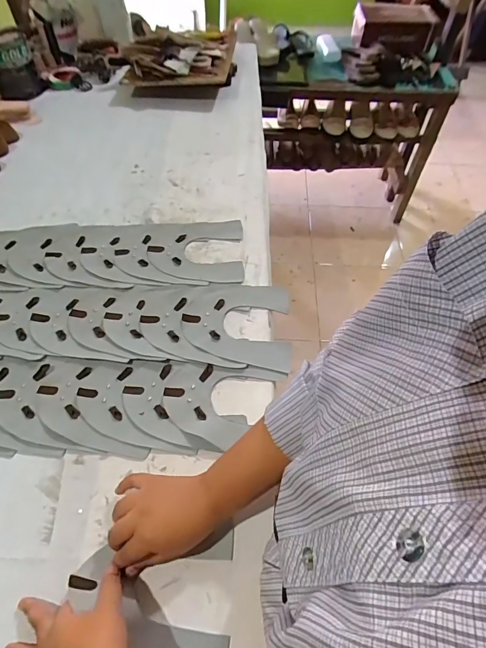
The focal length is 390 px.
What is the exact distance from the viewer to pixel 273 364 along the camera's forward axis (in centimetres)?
54.2

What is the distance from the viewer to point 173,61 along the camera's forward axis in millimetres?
962

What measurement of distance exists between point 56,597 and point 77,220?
1.947 feet

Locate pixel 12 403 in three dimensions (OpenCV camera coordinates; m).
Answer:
(-0.302, 0.104, 0.510)

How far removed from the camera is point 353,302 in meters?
1.61

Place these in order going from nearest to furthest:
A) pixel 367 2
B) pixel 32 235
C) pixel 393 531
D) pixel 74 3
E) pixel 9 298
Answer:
pixel 393 531 < pixel 9 298 < pixel 32 235 < pixel 74 3 < pixel 367 2

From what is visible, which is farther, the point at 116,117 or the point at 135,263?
the point at 116,117

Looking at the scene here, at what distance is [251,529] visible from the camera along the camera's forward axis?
42.3 cm

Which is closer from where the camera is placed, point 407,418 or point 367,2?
point 407,418

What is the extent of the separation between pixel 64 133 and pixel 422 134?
144.8 cm

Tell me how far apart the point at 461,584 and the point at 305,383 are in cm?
24.4

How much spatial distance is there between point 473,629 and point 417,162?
175.1 cm

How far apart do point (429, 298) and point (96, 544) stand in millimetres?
418

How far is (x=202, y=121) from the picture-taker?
3.040ft

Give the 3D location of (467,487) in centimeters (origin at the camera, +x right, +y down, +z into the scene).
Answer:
(9.0, 6.5, 15.6)

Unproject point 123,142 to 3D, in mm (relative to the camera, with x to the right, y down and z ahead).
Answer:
(-264, -401, 860)

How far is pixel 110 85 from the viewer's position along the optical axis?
1.03m

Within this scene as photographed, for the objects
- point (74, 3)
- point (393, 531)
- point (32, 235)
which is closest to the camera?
point (393, 531)

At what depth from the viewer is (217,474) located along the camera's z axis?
15.58 inches

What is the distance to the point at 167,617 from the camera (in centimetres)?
38.3

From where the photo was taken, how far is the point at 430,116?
152.5cm

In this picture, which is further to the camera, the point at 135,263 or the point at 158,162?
the point at 158,162

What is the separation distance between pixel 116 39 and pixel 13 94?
0.38 meters
